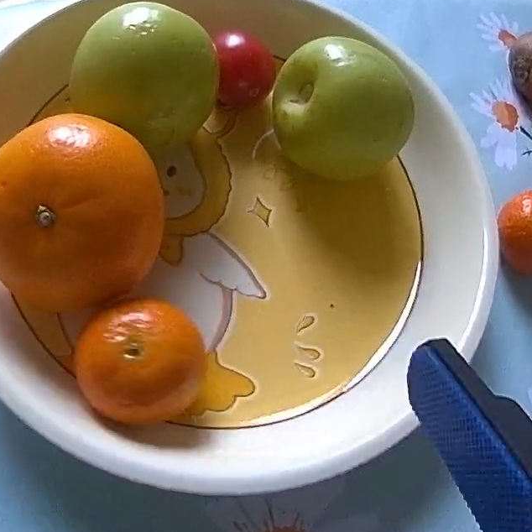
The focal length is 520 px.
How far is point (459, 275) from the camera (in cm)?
16.5
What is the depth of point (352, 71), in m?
0.17
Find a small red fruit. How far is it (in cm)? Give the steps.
Pixel: (246, 62)
Edge pixels: (243, 33), (248, 107)
Span in the image = sqrt((248 - 243)^2 + (107 - 33)^2) = 74 px
True span: about 3.0 cm
Depth = focal length * true span / span in the image = 520 * 3.0 / 74 = 21.1 cm
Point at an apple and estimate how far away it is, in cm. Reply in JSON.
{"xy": [344, 111], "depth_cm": 16.7}
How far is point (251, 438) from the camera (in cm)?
14.2
